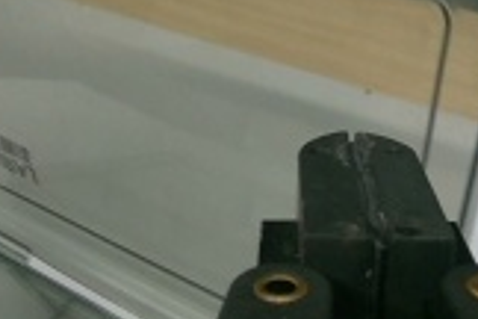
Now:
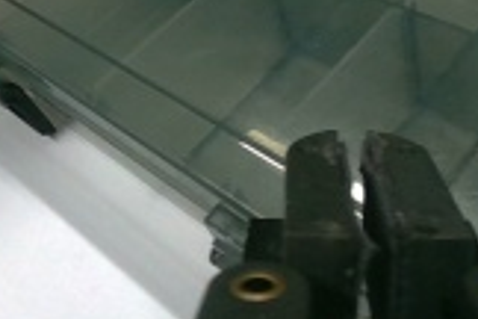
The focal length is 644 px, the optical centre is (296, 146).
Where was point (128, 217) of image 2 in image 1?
out of view
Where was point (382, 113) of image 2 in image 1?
out of view
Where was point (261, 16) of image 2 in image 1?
out of view
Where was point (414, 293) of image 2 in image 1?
on the gripper
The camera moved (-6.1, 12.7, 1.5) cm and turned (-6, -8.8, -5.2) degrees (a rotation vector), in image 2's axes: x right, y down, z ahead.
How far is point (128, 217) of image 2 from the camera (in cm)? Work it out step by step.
Same point in image 1: out of view, so can't triangulate
Estimated depth ~ 18.7 cm
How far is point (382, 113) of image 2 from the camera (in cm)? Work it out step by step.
Same point in image 1: out of view, so can't triangulate
Estimated depth ~ 17.0 cm
